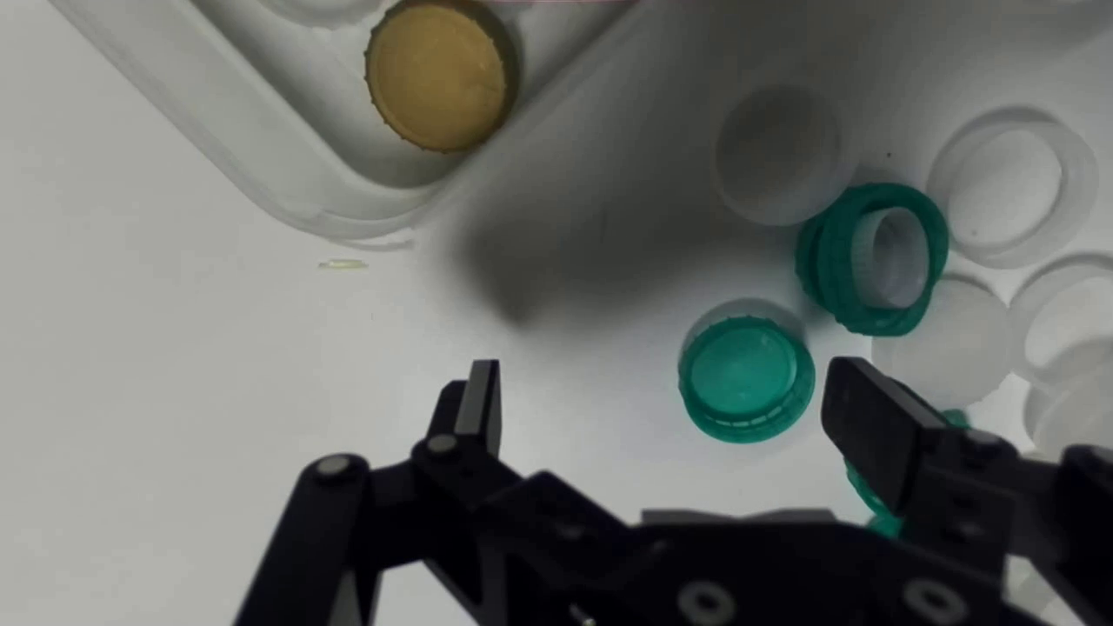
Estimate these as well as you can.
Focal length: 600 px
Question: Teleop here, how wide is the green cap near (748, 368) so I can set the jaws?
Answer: Close to 1.6 in.

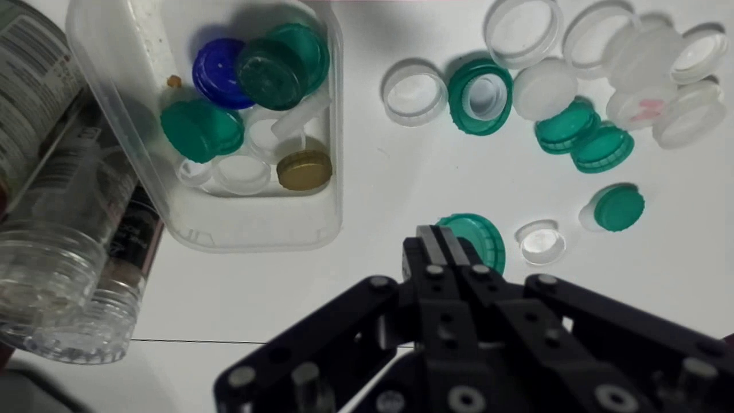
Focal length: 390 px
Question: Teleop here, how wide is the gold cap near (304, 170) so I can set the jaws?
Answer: Close to 1.5 in.

